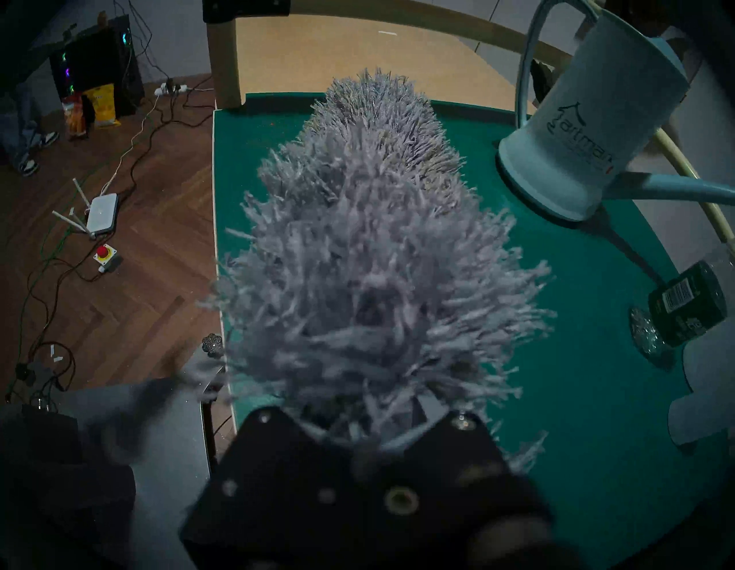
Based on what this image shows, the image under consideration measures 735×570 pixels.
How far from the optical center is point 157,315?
2.859 ft

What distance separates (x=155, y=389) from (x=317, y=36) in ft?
3.094

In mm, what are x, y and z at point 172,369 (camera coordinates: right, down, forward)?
(-595, 267, 808)

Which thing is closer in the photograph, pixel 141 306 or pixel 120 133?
pixel 141 306

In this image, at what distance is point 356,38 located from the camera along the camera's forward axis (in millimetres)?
508

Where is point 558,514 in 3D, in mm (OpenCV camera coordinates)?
(134, 158, 151)

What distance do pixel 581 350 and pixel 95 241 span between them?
1458 millimetres

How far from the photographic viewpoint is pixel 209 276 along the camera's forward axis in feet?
3.234

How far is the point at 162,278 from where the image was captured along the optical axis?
934mm

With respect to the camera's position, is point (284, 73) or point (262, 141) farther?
point (284, 73)

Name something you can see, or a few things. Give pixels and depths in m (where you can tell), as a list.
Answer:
- duster [370,238]
- shelf [577,397]: 0.196 m

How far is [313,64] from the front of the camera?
409mm

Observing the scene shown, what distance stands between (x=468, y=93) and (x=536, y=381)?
0.500 m

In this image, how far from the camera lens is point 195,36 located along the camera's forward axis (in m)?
1.454

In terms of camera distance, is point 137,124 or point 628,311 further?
point 137,124

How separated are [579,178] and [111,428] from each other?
3.589ft

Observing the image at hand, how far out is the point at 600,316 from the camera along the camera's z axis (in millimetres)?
242

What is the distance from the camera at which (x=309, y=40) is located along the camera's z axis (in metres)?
0.462
